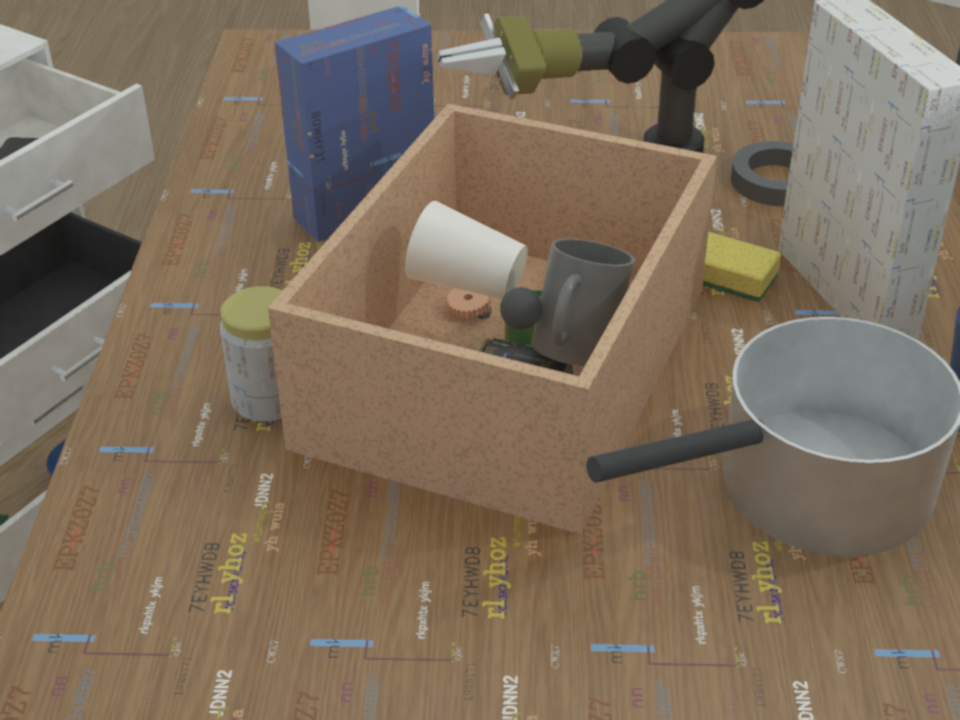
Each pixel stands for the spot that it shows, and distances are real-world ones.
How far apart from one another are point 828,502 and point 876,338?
0.197 m

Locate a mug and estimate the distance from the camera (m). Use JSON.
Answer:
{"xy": [580, 298], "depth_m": 1.308}

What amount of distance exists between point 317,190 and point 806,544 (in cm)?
68.4

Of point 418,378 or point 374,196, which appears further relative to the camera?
point 374,196

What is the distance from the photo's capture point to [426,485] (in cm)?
132.0

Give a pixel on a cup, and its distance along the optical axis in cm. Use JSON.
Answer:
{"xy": [463, 254], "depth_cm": 138.2}

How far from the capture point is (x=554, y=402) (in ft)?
3.920

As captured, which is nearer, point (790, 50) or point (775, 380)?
point (775, 380)

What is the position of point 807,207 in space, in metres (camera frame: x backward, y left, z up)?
(-1.539, -0.354, 0.165)

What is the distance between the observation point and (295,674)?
3.798ft

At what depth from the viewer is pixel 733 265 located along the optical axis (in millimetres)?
1546

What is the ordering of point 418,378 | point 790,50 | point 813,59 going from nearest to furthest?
1. point 418,378
2. point 813,59
3. point 790,50

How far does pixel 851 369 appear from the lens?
136.2 cm

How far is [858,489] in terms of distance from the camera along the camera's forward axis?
1.200 m

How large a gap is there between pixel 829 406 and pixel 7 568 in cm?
145.9

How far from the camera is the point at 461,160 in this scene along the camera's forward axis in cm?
157.2

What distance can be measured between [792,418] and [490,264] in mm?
331

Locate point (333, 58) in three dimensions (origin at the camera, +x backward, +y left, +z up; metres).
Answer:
(-1.522, 0.157, 0.322)

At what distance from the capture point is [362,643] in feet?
3.879
